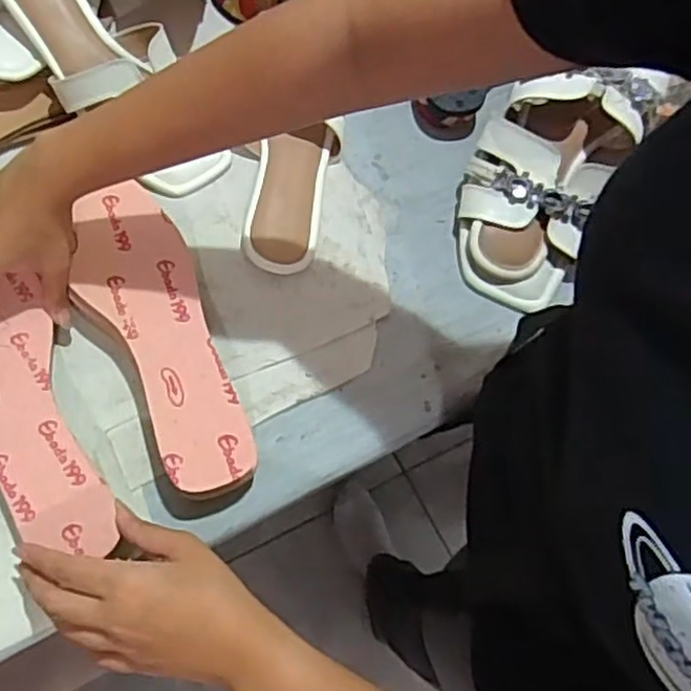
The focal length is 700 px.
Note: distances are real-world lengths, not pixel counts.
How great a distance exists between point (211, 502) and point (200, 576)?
0.260ft

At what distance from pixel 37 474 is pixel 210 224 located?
22.3 centimetres

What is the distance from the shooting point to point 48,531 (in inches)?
16.23

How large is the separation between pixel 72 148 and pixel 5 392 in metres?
0.172

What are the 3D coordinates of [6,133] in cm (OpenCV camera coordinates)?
(-27.0, -16.8, 50.2)

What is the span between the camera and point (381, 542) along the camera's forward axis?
1236 millimetres

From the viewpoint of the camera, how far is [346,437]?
1.628ft

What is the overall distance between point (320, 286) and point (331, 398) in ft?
0.277

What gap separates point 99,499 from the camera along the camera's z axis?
1.399 feet

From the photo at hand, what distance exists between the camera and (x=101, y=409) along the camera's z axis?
470 millimetres

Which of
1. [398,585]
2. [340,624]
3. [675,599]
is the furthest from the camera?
[340,624]

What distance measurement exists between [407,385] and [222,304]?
0.468ft

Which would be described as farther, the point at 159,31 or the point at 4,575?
the point at 159,31

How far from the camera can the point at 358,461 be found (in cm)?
49.5

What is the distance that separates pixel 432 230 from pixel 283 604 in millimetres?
812

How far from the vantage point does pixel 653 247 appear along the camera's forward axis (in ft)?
0.804

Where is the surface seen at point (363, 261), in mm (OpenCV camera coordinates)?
(10, -65, 536)

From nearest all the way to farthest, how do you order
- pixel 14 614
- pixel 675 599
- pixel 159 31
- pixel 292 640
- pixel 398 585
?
pixel 675 599 < pixel 292 640 < pixel 14 614 < pixel 159 31 < pixel 398 585

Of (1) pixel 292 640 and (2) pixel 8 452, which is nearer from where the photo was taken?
(1) pixel 292 640

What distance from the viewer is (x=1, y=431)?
425 mm

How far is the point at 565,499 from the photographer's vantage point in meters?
0.269

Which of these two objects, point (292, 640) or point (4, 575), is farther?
point (4, 575)

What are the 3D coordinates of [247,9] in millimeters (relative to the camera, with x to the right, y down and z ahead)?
(-82, -286, 563)
